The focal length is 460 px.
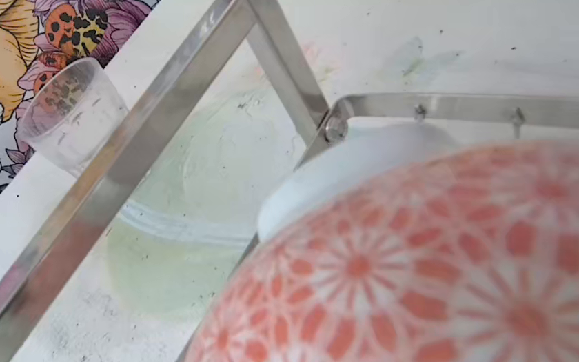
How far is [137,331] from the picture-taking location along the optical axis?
0.946 feet

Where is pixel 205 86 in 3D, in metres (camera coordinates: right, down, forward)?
(-0.029, -0.029, 0.152)

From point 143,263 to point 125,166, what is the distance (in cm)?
20.8

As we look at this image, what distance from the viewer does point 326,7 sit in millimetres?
414

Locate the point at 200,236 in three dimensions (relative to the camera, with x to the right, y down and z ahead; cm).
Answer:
(-6.4, 3.7, 31.6)

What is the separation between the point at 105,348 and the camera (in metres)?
0.290

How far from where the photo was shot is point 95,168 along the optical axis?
5.18 inches

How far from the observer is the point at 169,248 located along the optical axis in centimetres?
32.2

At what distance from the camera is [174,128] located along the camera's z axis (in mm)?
145

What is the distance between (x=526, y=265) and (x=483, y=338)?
0.010 metres

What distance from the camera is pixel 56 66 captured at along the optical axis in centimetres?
57.7

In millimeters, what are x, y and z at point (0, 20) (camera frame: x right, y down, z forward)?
(-354, -185, 513)

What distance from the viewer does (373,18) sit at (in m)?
0.377

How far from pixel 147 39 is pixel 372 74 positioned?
32.4 centimetres

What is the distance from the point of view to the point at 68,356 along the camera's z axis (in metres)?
0.299
